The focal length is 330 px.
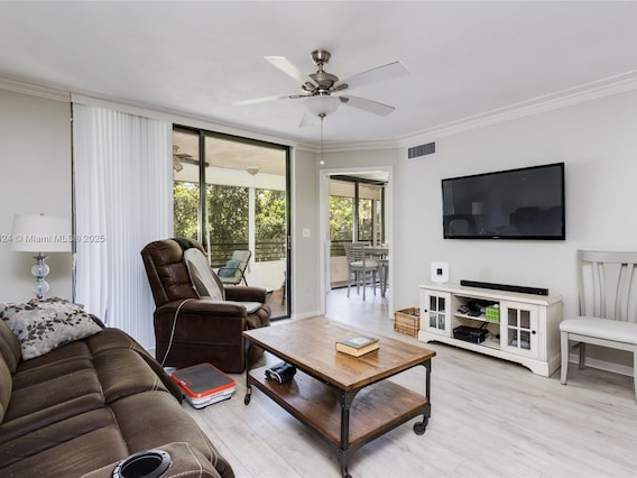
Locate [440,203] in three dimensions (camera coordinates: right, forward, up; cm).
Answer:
(147, 398, 43)

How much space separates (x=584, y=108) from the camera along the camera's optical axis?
2900 mm

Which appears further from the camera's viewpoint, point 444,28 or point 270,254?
point 270,254

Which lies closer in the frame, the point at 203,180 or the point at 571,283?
the point at 571,283

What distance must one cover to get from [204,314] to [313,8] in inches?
90.4

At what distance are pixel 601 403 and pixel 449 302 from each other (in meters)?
1.36

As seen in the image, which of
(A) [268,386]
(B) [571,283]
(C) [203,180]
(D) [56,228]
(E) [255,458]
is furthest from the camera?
(C) [203,180]

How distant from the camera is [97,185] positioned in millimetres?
3091

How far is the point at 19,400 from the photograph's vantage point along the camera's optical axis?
1366 mm

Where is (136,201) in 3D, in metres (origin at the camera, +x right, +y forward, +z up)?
(-1.82, 3.32, 0.38)

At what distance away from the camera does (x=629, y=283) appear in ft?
8.47

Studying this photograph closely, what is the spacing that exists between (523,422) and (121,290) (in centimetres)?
346

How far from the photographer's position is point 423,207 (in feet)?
13.7

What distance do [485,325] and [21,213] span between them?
173 inches

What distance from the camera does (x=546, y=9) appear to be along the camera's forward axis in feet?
6.00

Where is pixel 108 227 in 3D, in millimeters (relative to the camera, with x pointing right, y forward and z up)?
(-1997, 3156, 112)

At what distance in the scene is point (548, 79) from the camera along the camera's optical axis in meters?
2.66

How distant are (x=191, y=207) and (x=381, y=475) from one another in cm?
315

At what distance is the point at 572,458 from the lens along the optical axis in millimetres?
1723

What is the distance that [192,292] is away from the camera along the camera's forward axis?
3133 millimetres

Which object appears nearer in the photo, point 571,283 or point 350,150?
point 571,283

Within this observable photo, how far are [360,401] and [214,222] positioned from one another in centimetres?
272

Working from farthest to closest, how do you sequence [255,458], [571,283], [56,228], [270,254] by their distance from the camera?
[270,254], [571,283], [56,228], [255,458]
